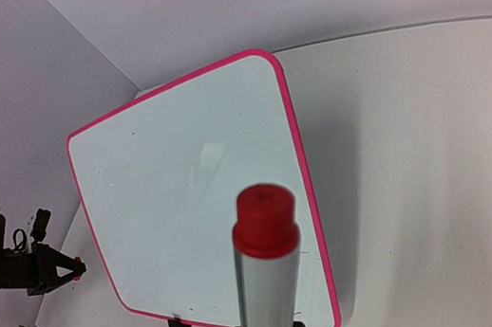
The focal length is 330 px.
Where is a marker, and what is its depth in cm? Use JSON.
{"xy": [266, 288], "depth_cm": 5.7}
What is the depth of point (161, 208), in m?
0.350
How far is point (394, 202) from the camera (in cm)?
36.1
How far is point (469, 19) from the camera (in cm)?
46.0
